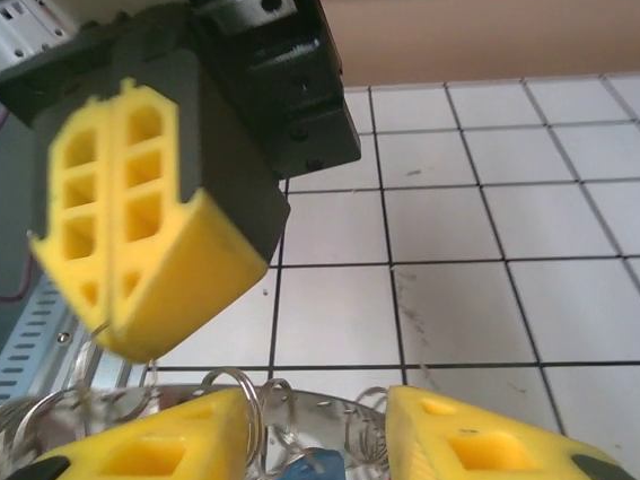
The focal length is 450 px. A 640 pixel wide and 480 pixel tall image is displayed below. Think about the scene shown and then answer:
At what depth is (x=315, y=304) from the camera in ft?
1.23

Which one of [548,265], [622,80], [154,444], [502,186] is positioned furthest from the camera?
[622,80]

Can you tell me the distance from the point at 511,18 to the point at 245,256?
24.64 inches

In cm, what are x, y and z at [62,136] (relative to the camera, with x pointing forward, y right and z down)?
(11.5, -6.8, -2.7)

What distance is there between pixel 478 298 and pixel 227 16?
0.31m

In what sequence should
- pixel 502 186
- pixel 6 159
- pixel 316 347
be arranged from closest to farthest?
1. pixel 316 347
2. pixel 502 186
3. pixel 6 159

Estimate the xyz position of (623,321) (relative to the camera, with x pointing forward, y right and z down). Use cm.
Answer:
(34.9, 23.6, 6.3)

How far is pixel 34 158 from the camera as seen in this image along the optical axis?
11.7cm

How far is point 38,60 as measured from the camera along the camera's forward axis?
129 millimetres

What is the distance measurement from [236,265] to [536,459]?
7.3 centimetres

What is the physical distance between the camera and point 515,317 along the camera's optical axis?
35.6 cm

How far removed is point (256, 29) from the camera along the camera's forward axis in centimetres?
12.7

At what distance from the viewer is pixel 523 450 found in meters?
0.07

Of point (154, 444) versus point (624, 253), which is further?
point (624, 253)

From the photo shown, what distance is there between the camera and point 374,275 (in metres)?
0.39

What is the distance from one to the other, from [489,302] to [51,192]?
1.104ft

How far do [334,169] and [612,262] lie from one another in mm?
276

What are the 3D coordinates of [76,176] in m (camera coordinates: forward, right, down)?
(0.109, -0.061, -0.016)

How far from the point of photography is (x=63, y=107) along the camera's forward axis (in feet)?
0.39

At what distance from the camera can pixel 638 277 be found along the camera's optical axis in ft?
1.24

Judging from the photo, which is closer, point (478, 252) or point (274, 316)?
point (274, 316)

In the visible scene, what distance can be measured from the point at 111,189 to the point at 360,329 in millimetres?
279

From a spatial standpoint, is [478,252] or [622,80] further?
[622,80]
